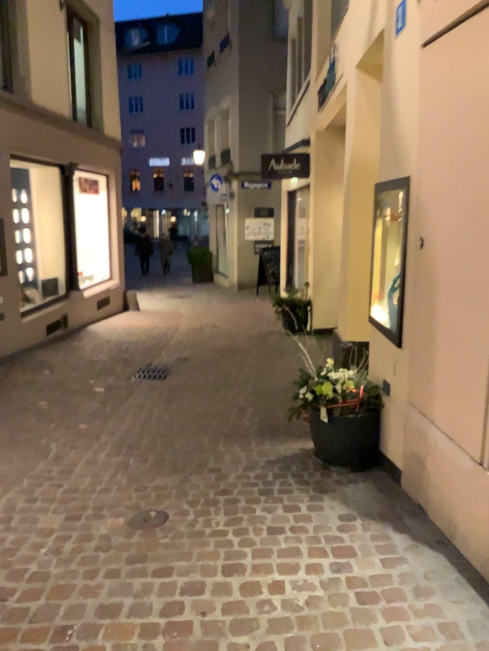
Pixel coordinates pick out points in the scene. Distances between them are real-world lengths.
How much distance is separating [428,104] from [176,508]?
7.58 ft

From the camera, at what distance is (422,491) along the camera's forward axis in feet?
8.77

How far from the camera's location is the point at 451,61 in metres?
2.26

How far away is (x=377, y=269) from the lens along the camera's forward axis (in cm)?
358

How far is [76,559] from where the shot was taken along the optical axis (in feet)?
7.79

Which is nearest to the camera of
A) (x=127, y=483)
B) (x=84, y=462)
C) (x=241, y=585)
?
(x=241, y=585)

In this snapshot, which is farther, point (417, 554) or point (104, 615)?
point (417, 554)

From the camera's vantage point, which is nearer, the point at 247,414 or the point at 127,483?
the point at 127,483

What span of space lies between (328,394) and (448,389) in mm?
909

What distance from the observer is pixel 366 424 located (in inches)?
127

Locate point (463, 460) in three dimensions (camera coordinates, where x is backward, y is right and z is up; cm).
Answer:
(-224, 90, -58)

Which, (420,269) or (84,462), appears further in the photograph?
(84,462)

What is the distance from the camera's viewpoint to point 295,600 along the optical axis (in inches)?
80.4

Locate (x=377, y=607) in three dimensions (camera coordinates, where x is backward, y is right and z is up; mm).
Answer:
(-1969, 481, -1045)

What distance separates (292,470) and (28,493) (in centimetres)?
151

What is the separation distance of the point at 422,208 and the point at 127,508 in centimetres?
211

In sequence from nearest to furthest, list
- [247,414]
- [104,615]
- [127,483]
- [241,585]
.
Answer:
[104,615], [241,585], [127,483], [247,414]

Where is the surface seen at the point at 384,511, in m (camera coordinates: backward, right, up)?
(-2.71, 0.70, -0.96)

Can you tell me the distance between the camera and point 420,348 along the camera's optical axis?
2.69m

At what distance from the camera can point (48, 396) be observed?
488 cm

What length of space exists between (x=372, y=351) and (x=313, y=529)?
4.53 ft

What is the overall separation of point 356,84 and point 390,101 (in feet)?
1.31

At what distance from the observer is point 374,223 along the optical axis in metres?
3.50
